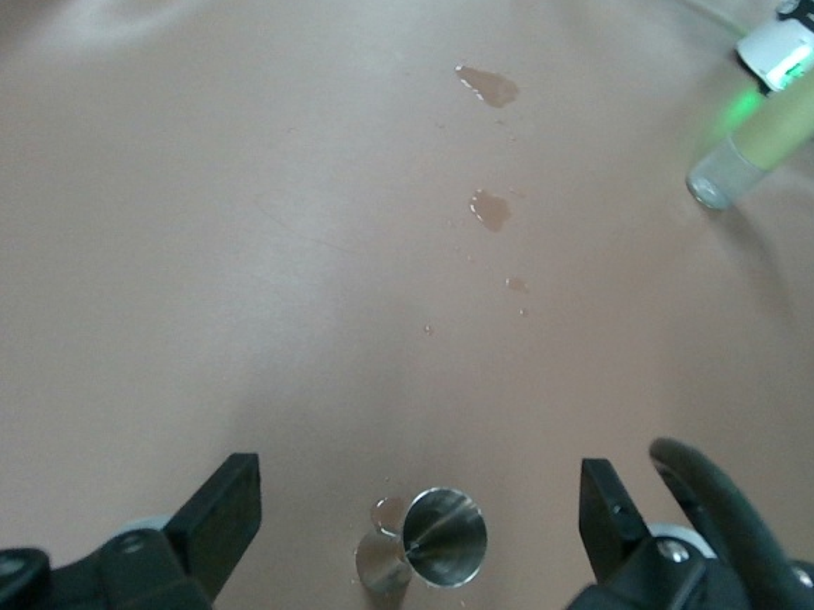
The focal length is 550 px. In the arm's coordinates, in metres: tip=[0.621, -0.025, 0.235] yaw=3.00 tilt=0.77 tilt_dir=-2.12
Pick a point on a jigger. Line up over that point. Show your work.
Jigger: at (443, 540)
Going straight down, the gripper lands at: (308, 573)
Gap right in the picture ≈ 0.058 m
Gap up in the picture ≈ 0.008 m
Picture right, in the arm's axes = (cos(yaw), sin(yaw)) = (cos(3.00), sin(3.00)) = (-0.990, 0.141)
Picture up, in the arm's axes = (-sin(yaw), cos(yaw)) = (-0.141, -0.990)
Move = gap right × picture right + gap up × picture up = 0.058 × (-0.990, 0.141) + 0.008 × (-0.141, -0.990) = (-0.059, 0.000) m
Target = tip + move = (0.621, -0.025) + (-0.059, 0.000) = (0.562, -0.025) m
Distance to move = √((-0.059)² + 0.000²) = 0.059 m
Already lined up (within 0.02 m)? 0.059 ≥ 0.02, so no
